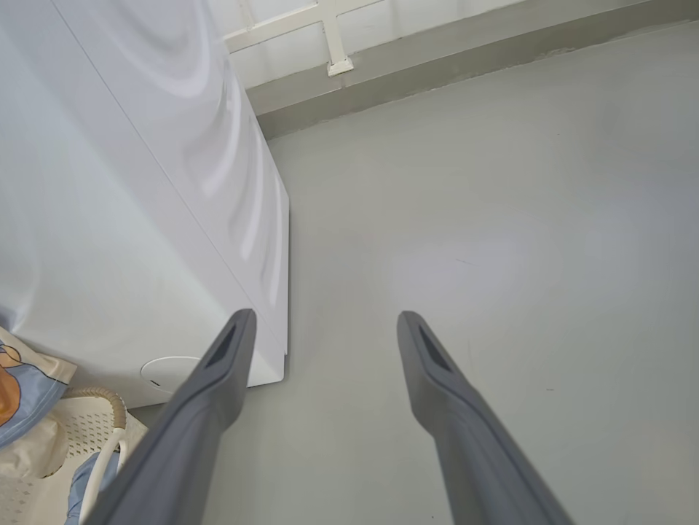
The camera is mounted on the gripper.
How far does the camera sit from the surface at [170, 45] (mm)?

~313 millimetres

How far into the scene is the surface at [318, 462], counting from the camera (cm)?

~37.0 centimetres

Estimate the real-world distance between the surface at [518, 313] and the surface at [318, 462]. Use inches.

~11.2 inches

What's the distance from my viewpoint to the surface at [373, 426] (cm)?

~38.2 centimetres

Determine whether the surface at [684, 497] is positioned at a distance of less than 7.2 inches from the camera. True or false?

False

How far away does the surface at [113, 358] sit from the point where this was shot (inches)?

~14.0 inches

